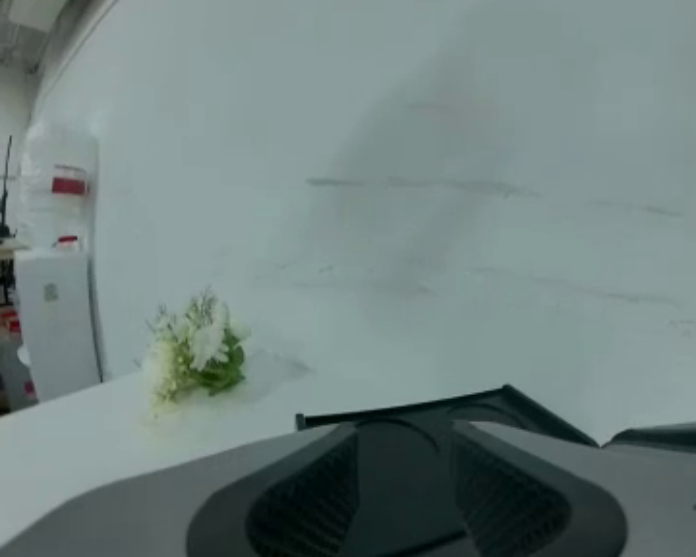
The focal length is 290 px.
Which is closer: the spot at pixel (x=434, y=62), the spot at pixel (x=671, y=335)? Answer in JSON.
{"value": "spot at pixel (x=671, y=335)"}

Find the distance between the spot at pixel (x=252, y=225) and the camera. Measure in cm. Answer in JSON.
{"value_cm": 51.5}

Compare the depth of the spot at pixel (x=675, y=339) and the spot at pixel (x=300, y=132); which is closer to the camera? Answer in JSON.
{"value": "spot at pixel (x=675, y=339)"}

